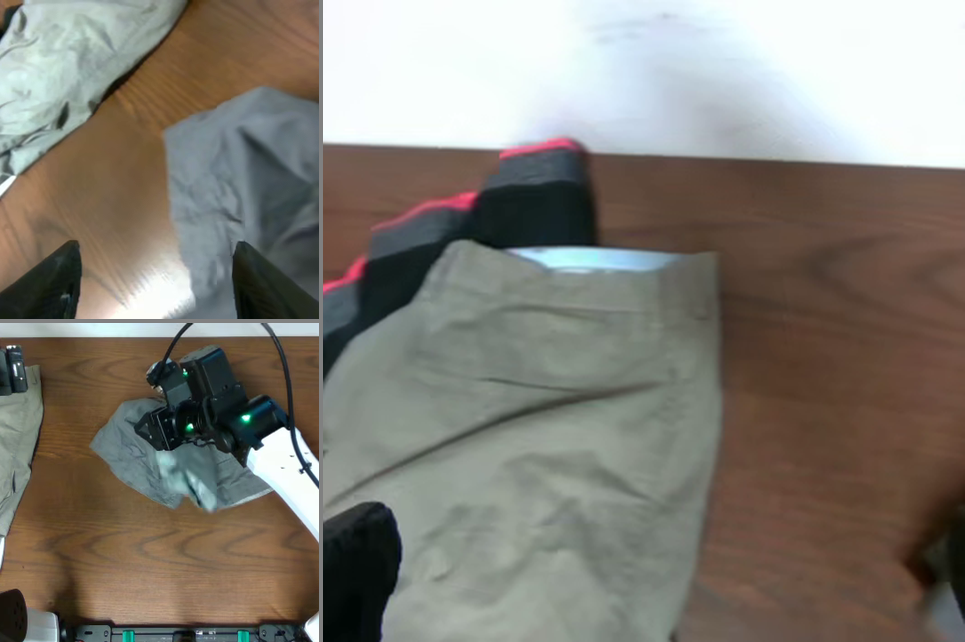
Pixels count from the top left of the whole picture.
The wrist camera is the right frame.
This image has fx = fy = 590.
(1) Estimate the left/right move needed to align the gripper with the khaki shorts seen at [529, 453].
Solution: 9.9 cm left.
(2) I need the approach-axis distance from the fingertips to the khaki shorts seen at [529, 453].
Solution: 24.6 cm.
